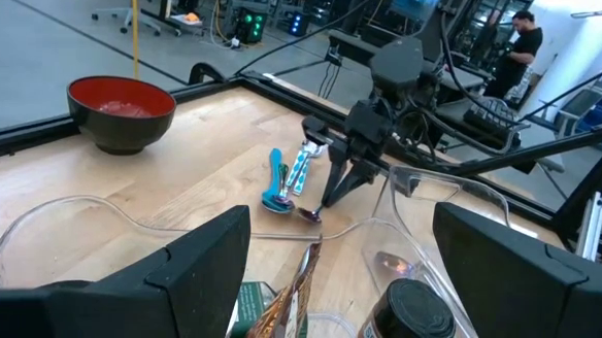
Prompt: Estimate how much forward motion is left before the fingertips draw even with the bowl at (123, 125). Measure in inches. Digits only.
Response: 9.8

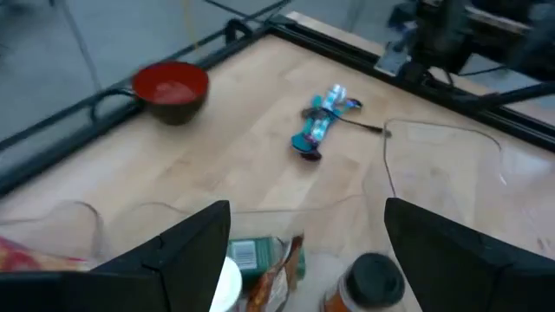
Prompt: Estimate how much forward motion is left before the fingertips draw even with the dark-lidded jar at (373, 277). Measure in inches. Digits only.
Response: 3.4

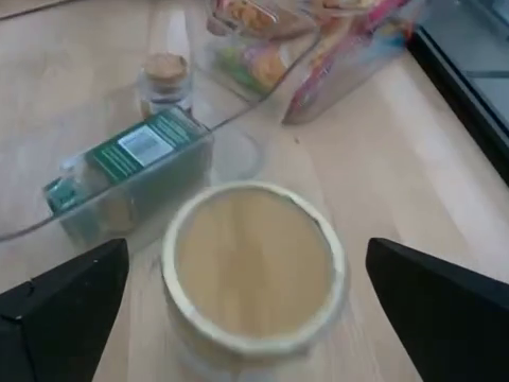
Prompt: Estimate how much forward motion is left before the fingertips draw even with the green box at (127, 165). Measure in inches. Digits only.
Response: 4.2

